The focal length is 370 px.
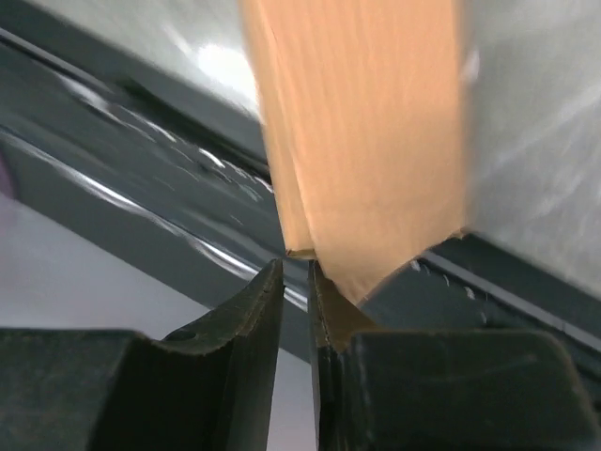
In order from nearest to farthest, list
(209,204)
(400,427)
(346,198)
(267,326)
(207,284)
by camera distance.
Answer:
(400,427)
(267,326)
(346,198)
(209,204)
(207,284)

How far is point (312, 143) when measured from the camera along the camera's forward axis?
0.400ft

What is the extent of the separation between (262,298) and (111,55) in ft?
0.714

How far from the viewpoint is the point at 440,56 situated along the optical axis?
0.419 ft

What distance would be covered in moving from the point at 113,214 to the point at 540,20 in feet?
0.947

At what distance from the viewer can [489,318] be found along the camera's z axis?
0.741ft

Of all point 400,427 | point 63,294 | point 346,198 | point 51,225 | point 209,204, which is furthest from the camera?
point 63,294

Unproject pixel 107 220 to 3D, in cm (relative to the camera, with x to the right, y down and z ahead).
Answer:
(-15.3, -0.2, 28.1)

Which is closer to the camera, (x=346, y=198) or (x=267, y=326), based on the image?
(x=267, y=326)

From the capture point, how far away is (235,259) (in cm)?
26.1

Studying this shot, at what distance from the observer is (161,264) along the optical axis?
28.2 centimetres

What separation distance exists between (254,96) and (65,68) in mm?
141

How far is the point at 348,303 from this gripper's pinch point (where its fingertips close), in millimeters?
54

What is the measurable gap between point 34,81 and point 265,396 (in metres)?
0.281

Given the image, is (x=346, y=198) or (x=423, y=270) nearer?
(x=346, y=198)

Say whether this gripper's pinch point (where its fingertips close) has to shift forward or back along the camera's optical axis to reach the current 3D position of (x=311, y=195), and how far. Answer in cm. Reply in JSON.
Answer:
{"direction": "back", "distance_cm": 2.3}

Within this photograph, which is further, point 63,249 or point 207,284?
point 63,249

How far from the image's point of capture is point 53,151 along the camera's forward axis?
272mm

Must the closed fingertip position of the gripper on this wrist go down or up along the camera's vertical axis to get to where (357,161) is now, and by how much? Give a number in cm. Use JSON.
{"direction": "up", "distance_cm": 3.9}

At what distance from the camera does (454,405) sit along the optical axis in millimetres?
30

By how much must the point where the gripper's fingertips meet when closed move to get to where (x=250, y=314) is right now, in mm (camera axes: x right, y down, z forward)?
(-9, 4, -60)

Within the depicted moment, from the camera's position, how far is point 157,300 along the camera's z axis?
0.300m

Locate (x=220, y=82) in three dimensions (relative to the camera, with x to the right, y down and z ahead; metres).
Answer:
(-0.052, -0.084, 0.219)

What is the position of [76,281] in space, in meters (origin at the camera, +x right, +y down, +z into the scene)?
(-0.202, 0.051, 0.319)

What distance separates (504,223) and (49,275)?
0.365 m

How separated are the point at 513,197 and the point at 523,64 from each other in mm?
66

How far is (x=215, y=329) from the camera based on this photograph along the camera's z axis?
79mm
